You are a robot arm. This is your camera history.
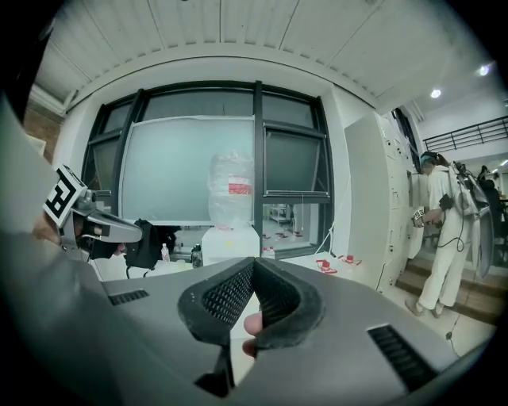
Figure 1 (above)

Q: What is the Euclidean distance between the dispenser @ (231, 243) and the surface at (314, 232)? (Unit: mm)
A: 1375 millimetres
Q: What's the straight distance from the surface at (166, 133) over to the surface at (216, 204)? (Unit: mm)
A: 1251 millimetres
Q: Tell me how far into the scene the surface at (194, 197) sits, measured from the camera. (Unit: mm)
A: 1184 millimetres
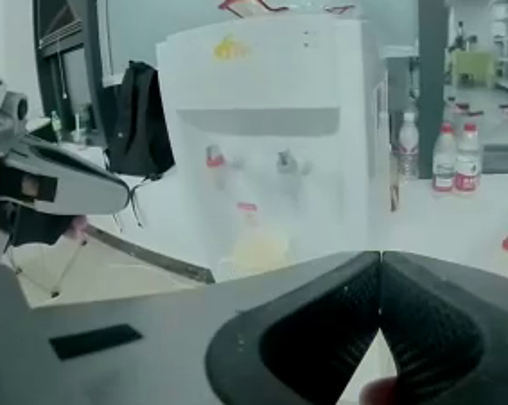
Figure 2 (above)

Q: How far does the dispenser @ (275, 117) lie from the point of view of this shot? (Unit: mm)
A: 359 millimetres
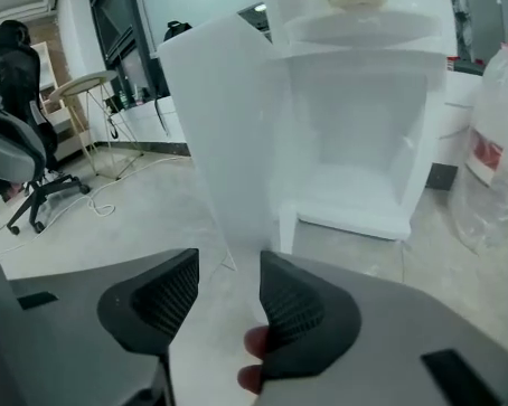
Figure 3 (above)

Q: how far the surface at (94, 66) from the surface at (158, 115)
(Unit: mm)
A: 1629 millimetres
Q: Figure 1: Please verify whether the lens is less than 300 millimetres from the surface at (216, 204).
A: No
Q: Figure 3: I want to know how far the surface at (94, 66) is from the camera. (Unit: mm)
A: 1037 millimetres
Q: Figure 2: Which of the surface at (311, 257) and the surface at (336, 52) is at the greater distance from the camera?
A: The surface at (311, 257)
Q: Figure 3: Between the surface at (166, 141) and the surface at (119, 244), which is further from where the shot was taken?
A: The surface at (166, 141)
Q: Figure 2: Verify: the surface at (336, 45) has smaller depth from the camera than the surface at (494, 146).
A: Yes
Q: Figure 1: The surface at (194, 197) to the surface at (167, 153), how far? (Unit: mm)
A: 598 millimetres
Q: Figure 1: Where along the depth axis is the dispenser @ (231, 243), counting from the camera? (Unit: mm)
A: 587 millimetres
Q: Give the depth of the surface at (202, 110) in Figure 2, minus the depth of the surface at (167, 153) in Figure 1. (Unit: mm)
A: -749 millimetres
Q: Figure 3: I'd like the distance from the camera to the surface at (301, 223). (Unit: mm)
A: 464 millimetres
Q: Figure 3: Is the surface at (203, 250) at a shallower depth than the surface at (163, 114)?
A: Yes
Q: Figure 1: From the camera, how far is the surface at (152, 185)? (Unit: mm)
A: 1102 millimetres
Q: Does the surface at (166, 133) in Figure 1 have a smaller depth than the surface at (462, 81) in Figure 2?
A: No
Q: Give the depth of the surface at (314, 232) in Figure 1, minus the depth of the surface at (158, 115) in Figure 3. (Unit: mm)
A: 691 millimetres
